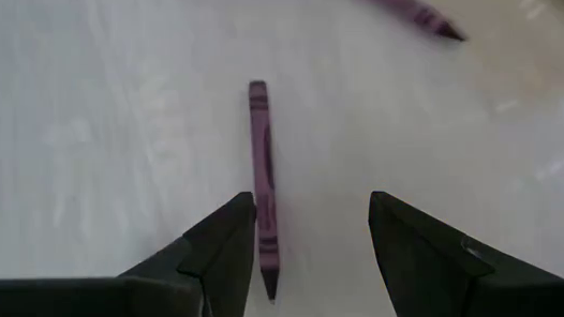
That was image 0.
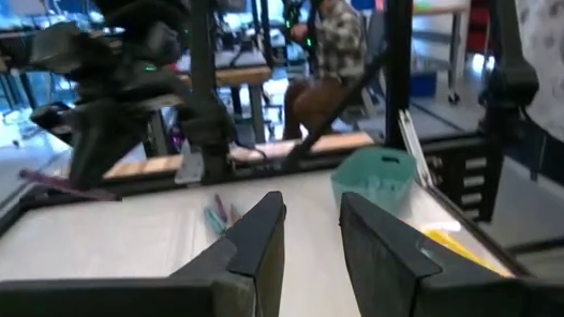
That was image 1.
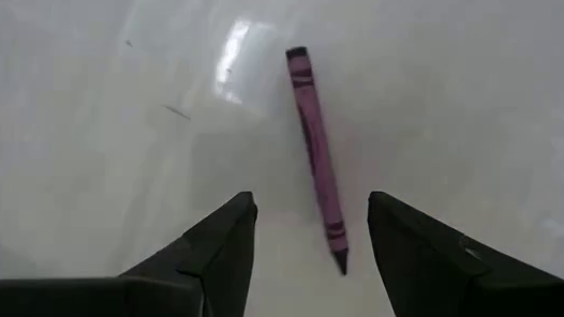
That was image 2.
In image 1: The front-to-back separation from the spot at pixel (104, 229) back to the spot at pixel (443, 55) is 295.5 cm.
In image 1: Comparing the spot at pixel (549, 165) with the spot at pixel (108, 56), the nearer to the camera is the spot at pixel (108, 56).
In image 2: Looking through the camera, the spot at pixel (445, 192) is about 12.7 cm away.
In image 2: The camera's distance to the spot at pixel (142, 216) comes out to 13.3 cm.
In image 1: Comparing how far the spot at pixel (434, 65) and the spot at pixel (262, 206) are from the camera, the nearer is the spot at pixel (262, 206).
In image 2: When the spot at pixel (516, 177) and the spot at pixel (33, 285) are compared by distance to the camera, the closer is the spot at pixel (33, 285).
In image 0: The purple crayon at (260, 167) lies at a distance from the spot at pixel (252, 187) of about 0.9 cm.
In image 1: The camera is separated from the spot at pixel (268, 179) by 71.4 cm.
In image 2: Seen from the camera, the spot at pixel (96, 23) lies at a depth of 12.3 cm.
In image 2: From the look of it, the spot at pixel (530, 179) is 12.6 cm from the camera.
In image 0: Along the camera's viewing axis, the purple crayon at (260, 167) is 14.5 cm out.
